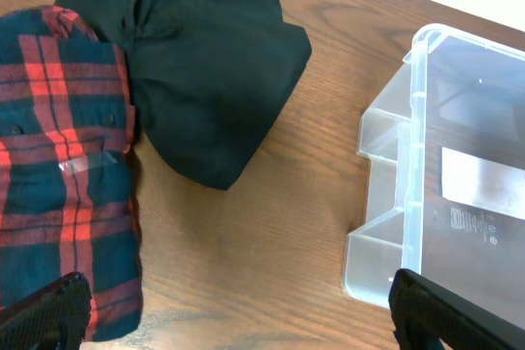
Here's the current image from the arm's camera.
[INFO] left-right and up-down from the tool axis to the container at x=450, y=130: right 28.8 cm, down 5.7 cm
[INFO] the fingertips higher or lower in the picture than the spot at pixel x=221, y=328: higher
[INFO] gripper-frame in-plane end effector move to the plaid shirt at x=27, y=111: left 17.5 cm, up 0.4 cm
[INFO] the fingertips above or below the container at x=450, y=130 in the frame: below
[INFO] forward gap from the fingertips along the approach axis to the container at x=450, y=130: 33.0 cm
